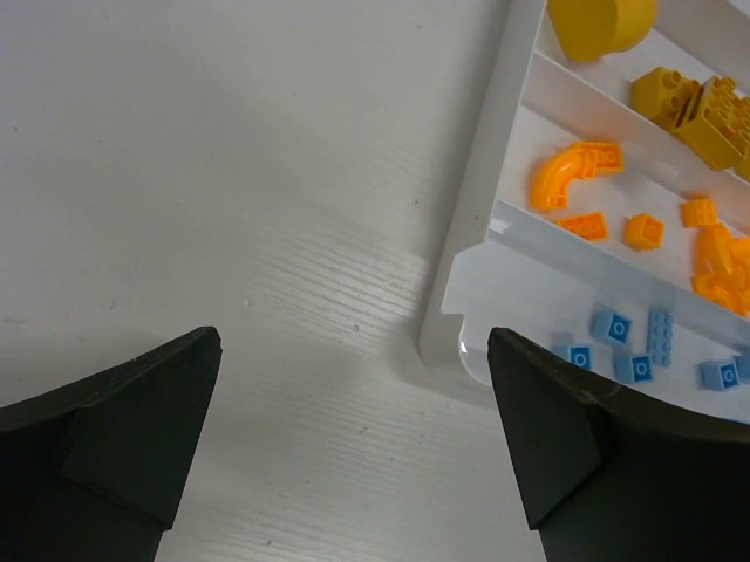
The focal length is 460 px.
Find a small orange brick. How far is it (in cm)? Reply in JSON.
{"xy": [645, 231], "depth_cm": 26.2}
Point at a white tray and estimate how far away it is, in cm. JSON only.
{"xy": [513, 272], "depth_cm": 23.8}
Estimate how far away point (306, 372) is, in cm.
19.7
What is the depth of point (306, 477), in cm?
19.2
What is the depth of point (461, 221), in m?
0.217
